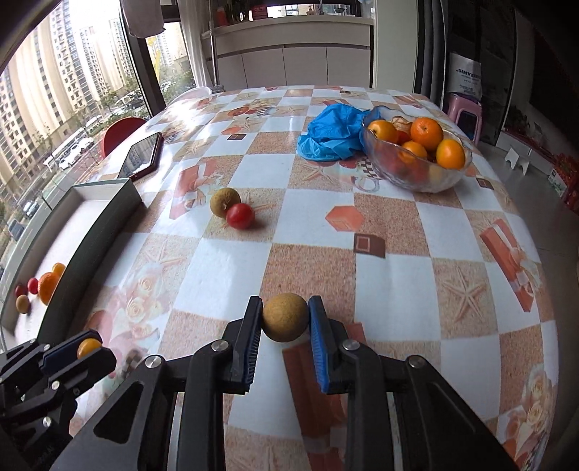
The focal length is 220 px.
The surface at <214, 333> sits 13.3cm from the camera.
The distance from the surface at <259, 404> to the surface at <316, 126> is 27.2cm.
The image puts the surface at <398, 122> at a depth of 20.4cm.
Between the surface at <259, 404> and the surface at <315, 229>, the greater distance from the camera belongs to the surface at <315, 229>.
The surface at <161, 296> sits 15.2cm from the camera.
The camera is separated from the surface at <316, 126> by 23.5cm.
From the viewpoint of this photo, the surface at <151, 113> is 102.6cm away.
